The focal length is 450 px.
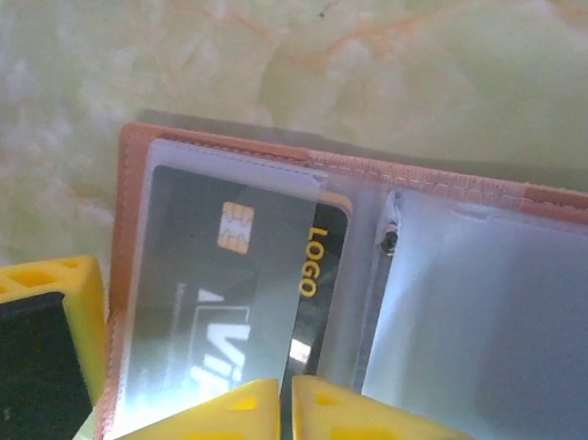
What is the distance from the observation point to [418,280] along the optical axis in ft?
0.296

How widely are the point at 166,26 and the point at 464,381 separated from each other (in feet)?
0.380

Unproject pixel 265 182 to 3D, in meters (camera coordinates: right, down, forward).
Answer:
(-0.007, -0.009, 0.102)

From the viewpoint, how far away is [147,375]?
0.122m

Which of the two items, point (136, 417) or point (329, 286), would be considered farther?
point (136, 417)

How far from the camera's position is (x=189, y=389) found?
11.6 cm

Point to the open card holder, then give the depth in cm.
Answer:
[251, 146], 11.3 cm

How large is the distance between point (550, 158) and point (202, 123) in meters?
0.082

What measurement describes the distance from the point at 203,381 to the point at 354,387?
0.130ft

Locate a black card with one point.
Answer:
(239,279)

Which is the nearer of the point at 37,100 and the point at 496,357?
the point at 496,357

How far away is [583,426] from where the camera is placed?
0.081m

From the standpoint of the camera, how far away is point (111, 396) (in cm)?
13.3

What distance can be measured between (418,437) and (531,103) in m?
0.062

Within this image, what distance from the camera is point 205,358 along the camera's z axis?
0.369 ft

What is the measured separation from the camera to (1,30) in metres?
0.162

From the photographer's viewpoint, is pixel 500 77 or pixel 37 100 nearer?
pixel 500 77

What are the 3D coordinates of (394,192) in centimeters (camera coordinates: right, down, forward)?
(2.0, -0.6, 9.2)

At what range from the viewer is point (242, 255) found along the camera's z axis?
0.106m
